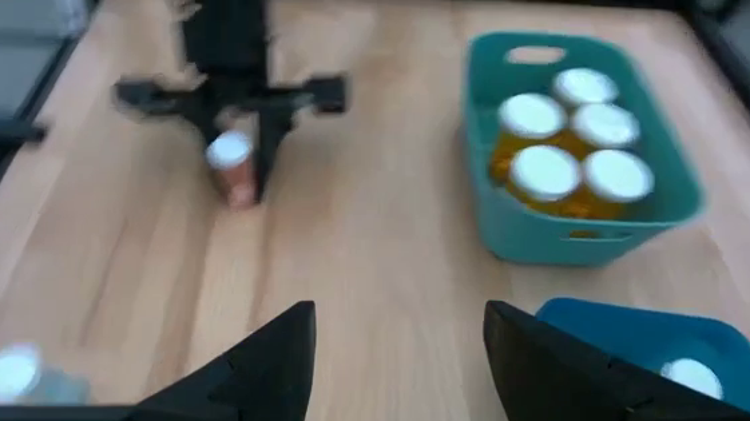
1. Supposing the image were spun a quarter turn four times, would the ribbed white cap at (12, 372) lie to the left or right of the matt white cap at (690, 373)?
left
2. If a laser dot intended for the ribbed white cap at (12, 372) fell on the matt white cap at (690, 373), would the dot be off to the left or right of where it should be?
right
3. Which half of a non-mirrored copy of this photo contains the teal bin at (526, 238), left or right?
right
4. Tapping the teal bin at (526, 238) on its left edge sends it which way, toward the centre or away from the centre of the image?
away from the centre
